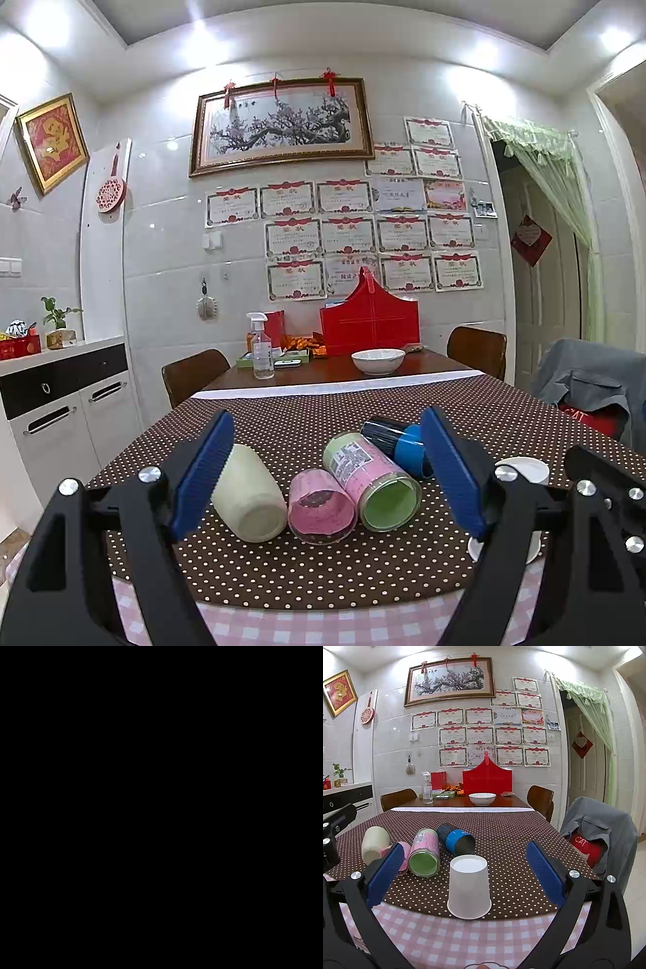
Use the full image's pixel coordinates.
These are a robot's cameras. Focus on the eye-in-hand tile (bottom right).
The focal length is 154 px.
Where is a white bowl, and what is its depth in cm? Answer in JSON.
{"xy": [482, 798], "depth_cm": 88.9}
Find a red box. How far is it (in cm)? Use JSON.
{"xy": [487, 780], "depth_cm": 124.9}
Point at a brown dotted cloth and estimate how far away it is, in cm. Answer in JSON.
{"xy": [514, 845], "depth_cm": 42.5}
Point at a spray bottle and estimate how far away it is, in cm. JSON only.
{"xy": [427, 789], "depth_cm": 103.1}
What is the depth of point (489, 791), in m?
1.267
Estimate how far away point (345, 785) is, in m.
1.161
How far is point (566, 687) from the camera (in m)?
1.104
